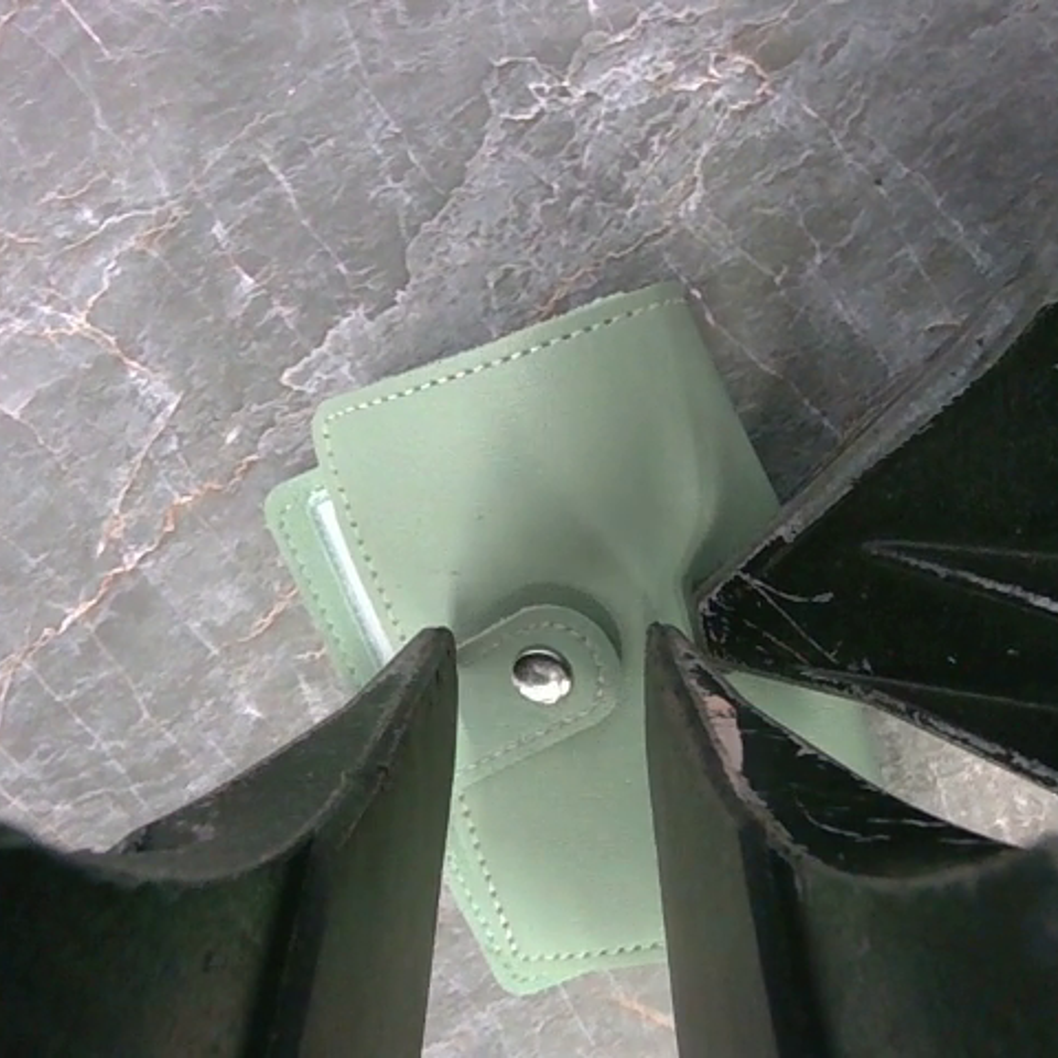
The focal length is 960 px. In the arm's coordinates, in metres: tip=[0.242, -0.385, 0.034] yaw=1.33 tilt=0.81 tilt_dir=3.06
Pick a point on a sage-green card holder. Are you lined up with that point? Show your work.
Sage-green card holder: pixel (534, 490)
Spot straight below the gripper: (547, 650)
Offset right in the picture ≈ -0.001 m
Offset up in the picture ≈ 0.024 m
Picture right, in the arm's axes = (cos(yaw), sin(yaw)) = (cos(1.33), sin(1.33)) = (0.238, 0.971)
Picture up, in the arm's axes = (-sin(yaw), cos(yaw)) = (-0.971, 0.238)
Move = offset right · picture right + offset up · picture up = -0.001 · (0.238, 0.971) + 0.024 · (-0.971, 0.238) = (-0.024, 0.005) m
Goal = tip + move = (0.242, -0.385) + (-0.024, 0.005) = (0.218, -0.380) m
Length of the move = √((-0.024)² + 0.005²) = 0.025 m
Lined up (within 0.02 m)? 0.025 ≥ 0.02, so no
